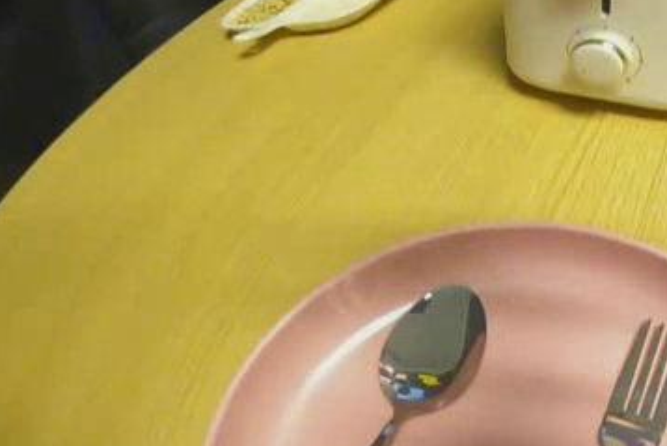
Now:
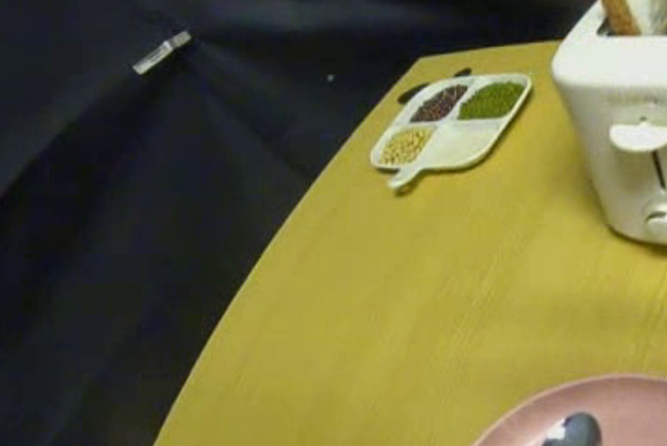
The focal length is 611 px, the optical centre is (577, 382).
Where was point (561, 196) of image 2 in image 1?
[449, 54]
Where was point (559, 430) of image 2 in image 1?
[420, 307]
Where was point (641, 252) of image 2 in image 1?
[551, 108]
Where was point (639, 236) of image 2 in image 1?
[555, 82]
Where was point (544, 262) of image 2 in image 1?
[417, 113]
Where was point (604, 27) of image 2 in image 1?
out of view
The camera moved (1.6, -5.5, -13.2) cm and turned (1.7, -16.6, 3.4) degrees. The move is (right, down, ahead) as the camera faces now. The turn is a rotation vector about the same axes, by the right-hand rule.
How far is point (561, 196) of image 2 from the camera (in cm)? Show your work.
In image 1: (449, 54)
Lens distortion: too large to triangulate
Depth by eye: about 48.6 cm
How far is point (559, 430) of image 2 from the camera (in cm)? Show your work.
In image 1: (420, 307)
Lens distortion: too large to triangulate
Depth by eye: about 35.8 cm
